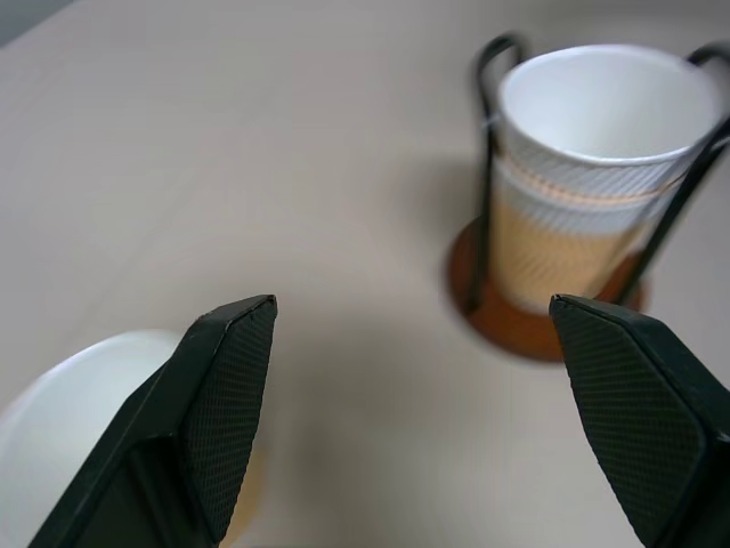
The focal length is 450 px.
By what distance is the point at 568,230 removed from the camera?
0.18 meters

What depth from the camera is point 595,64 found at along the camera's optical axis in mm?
186

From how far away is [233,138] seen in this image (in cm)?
36.7

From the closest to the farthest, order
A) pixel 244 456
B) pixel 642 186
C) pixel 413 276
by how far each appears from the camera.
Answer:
1. pixel 244 456
2. pixel 642 186
3. pixel 413 276

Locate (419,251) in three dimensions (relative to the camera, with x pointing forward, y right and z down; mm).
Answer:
(273, 33, -15)

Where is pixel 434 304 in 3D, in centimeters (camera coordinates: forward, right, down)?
(25.1, 3.8, 1.6)

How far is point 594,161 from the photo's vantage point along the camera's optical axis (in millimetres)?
152

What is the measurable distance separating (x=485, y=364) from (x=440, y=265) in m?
0.07

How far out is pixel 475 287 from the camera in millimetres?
238

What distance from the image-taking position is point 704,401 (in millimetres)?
61

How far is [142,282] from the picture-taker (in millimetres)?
288

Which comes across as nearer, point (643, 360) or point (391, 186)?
point (643, 360)

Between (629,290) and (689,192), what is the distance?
2.17 inches

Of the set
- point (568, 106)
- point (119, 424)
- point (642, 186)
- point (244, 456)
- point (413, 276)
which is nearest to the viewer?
point (119, 424)

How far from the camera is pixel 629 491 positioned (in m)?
0.07

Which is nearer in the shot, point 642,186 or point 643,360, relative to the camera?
point 643,360

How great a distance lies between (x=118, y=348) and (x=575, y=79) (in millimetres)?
209

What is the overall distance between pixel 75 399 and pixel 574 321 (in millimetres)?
151

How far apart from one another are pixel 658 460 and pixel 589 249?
0.456 feet

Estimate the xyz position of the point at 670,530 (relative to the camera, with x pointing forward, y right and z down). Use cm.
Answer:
(6.4, 4.4, 3.7)

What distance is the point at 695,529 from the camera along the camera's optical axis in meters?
0.06

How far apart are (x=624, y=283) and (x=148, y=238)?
0.29 m
